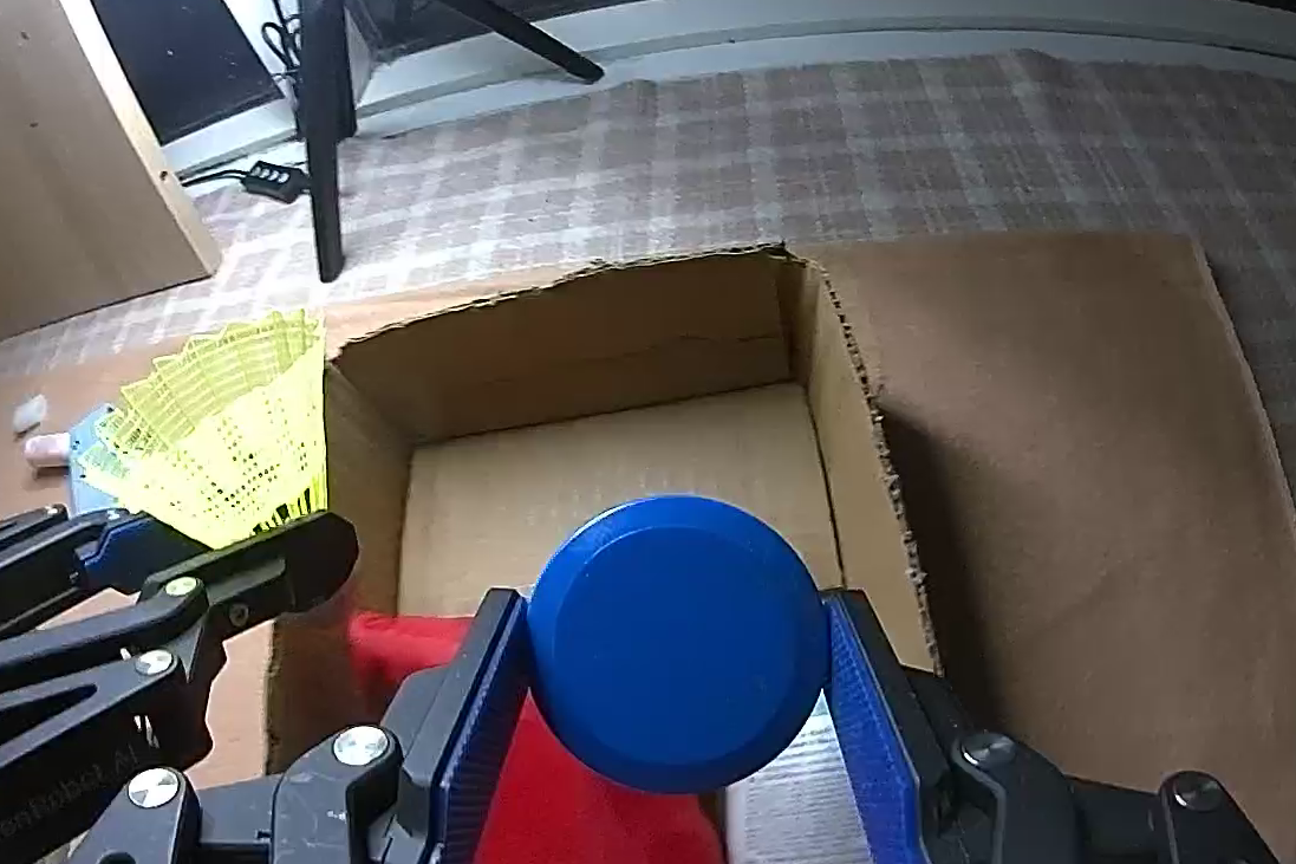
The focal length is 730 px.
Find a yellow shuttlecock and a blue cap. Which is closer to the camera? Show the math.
Yellow shuttlecock: at (219, 445), depth ~ 14.2 cm
Blue cap: at (678, 625), depth ~ 10.5 cm
Depths: 10.5 < 14.2
Answer: blue cap
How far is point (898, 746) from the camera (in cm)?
7.3
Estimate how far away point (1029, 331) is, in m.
0.251
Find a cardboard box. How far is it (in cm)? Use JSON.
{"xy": [481, 428], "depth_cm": 26.9}
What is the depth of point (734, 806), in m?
0.168
